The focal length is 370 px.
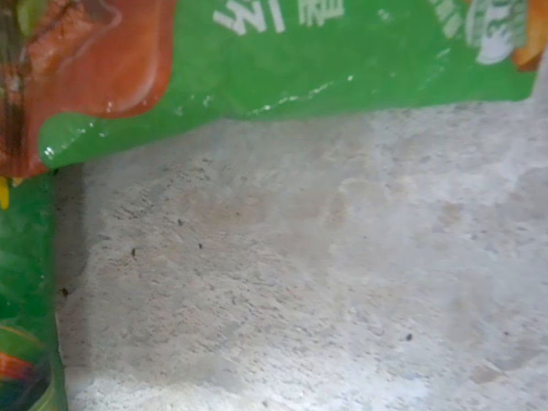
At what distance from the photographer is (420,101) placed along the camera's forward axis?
10.8 centimetres

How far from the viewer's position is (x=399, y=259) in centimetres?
12.6

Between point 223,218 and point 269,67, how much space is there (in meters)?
0.043

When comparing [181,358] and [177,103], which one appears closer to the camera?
[177,103]

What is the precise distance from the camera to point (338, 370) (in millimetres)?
124

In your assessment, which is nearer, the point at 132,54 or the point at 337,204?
the point at 132,54

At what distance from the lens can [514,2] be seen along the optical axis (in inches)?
3.99

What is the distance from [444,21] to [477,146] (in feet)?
0.141

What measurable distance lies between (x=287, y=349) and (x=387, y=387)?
3.5cm

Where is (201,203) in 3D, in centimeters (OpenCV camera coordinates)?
(-2.3, 0.0, 11.3)

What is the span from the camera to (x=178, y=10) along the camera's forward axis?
8.3 cm

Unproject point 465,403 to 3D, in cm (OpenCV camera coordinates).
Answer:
(6.0, 6.1, 13.3)

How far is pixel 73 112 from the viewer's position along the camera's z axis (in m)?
0.081

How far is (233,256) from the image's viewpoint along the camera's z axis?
11.5 cm

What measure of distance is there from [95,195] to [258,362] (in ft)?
0.238

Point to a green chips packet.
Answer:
[303, 38]

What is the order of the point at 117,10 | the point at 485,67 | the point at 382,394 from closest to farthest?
the point at 117,10 < the point at 485,67 < the point at 382,394

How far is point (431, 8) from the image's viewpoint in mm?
97
